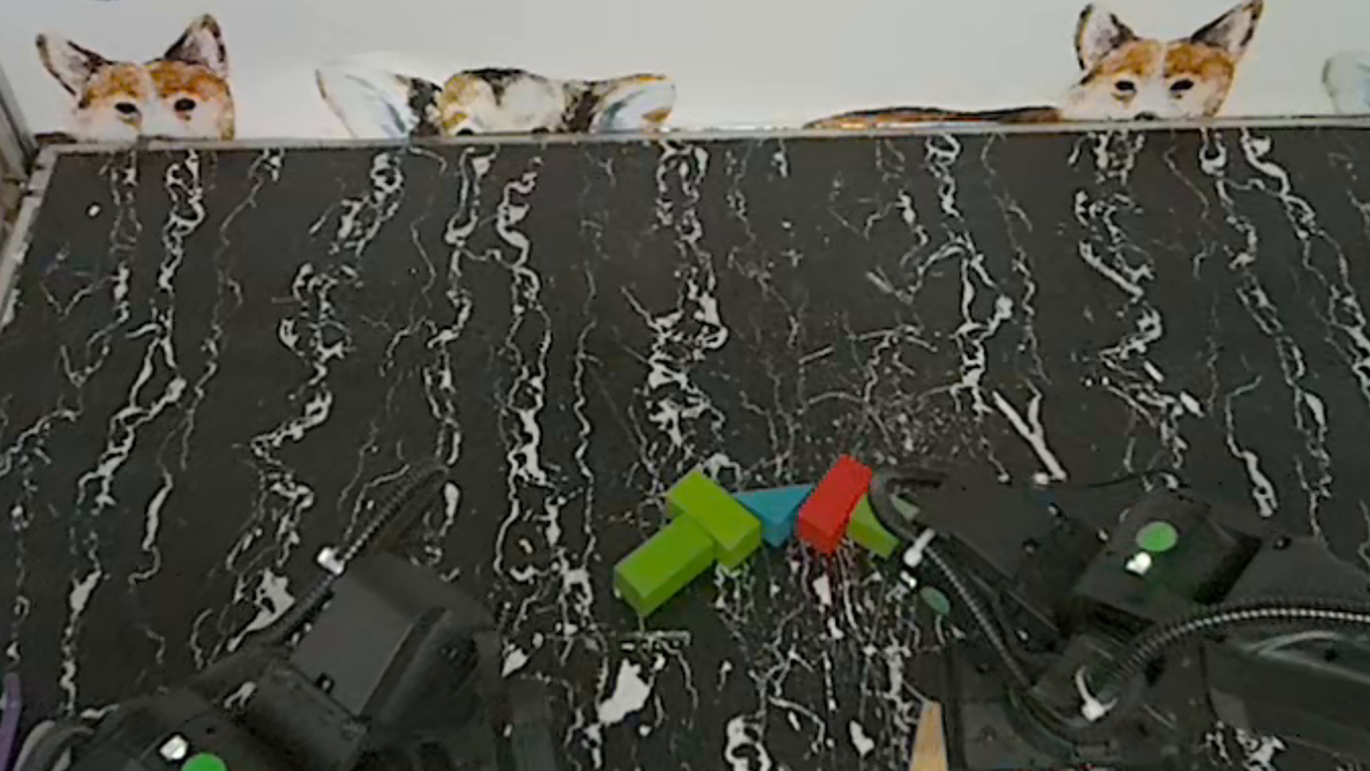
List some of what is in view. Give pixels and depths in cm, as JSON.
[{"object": "upper green block", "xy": [718, 517], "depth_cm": 99.0}, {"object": "teal triangle block", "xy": [773, 509], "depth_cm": 99.1}]
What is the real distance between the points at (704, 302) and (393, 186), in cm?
27.7
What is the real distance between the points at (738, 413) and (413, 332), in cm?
25.0
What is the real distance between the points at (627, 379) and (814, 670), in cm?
25.6
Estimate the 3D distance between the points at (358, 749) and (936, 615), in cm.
25.6
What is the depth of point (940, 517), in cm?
65.1
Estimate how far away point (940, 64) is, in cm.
124.5
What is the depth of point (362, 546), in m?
0.607
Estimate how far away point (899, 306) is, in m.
1.135
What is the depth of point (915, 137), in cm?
125.8
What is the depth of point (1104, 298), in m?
1.138
